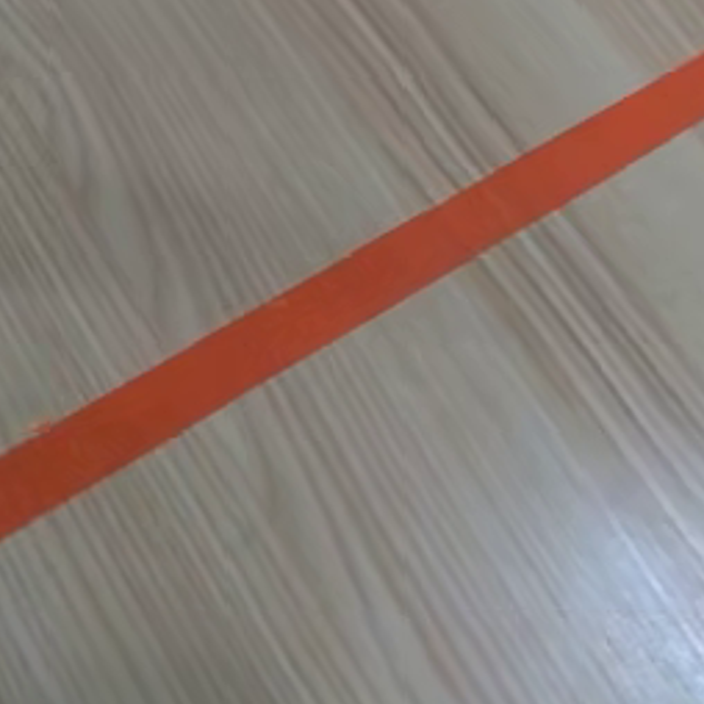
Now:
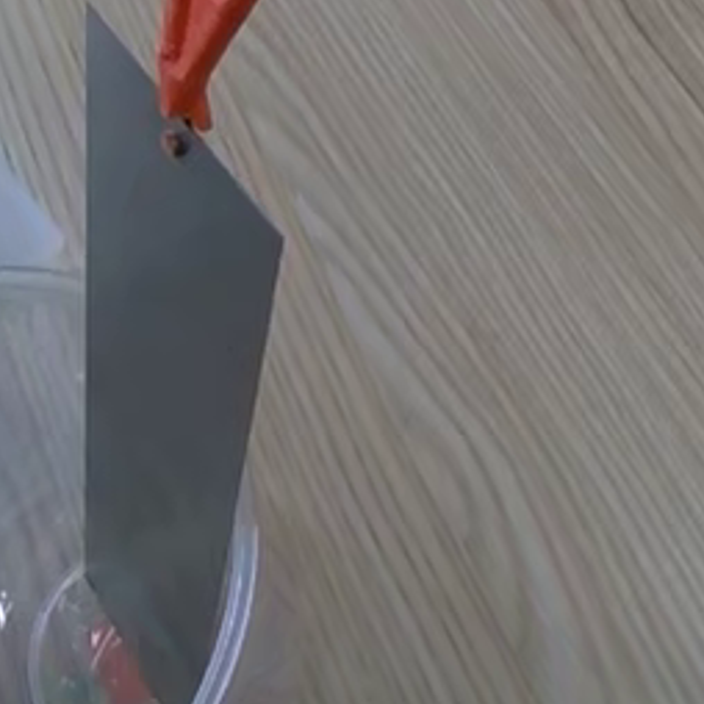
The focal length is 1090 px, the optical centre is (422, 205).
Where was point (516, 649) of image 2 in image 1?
[79, 194]
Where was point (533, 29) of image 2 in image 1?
out of view
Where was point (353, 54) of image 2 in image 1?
out of view
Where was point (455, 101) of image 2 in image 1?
out of view
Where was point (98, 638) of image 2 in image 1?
out of view
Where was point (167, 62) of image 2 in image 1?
out of view
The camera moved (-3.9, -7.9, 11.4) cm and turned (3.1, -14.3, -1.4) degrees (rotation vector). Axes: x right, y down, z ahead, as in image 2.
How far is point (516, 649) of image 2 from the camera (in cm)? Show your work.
Match in image 1: (79, 194)
Lens distortion: small
Corrected for the turn = (79, 194) rotated by (-3.1, 14.3, 1.4) degrees = (361, 248)
Shift in y = 248 - 649 = -401 px
Pixels from centre = 248 - 205 = 43 px
Depth = (focal length × move down - pixels from centre × move ahead) / shift = (1090 × (-7.9) - 43 × 11.4) / (-401) = (-8611 - 490.2) / (-401) = -9101.2 / (-401) = 22.7 cm
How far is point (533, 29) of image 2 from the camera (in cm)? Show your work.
Match in image 1: out of view, so can't triangulate
Depth ≈ 29.6 cm
